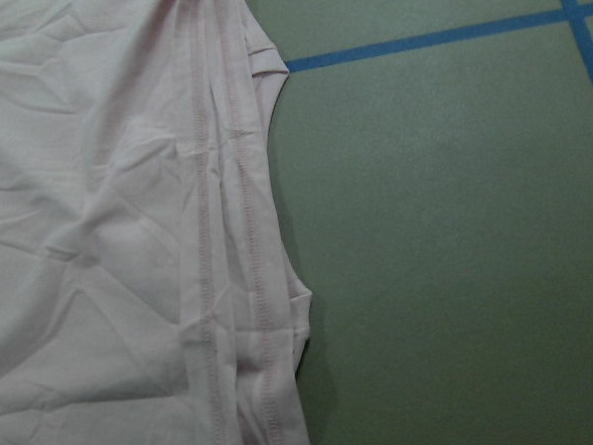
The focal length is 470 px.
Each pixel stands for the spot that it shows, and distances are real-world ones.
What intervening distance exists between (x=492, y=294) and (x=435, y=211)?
2.13 inches

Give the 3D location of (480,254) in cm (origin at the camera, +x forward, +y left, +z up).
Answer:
(25.4, -10.0, -1.7)

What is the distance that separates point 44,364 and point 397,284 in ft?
0.681

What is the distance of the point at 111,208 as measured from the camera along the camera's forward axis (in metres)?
0.293

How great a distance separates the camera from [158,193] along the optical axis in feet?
0.968

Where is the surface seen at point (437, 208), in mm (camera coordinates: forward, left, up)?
(266, -81, 8)

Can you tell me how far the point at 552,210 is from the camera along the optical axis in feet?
0.840

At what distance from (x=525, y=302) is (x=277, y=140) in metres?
0.170

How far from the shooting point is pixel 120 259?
28.3cm

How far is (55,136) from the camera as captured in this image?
0.321m

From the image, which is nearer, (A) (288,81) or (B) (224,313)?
(B) (224,313)

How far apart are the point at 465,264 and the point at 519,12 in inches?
6.81

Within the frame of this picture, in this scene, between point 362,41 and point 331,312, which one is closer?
point 331,312

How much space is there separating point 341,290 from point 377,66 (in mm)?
148

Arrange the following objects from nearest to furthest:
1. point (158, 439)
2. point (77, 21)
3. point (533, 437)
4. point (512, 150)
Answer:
point (533, 437), point (158, 439), point (512, 150), point (77, 21)

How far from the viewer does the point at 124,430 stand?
0.824 ft

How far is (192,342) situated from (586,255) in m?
0.217

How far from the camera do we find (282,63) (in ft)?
1.028

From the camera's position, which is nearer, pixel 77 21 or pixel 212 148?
pixel 212 148

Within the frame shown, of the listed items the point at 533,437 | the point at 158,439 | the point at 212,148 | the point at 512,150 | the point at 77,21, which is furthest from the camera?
the point at 77,21

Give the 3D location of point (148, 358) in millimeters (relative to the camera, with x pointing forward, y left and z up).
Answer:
(261, 83, -77)

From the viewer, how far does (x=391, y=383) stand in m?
0.240

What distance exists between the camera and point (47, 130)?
1.063 ft
